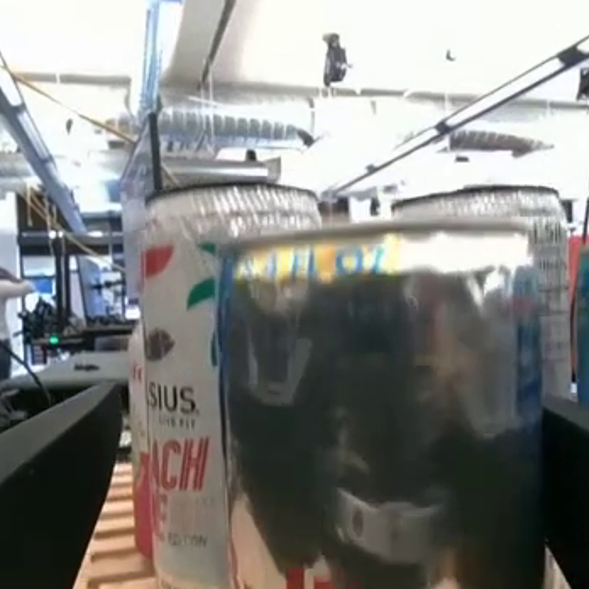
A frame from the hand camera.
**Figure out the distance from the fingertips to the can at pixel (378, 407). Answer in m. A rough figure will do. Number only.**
0.04

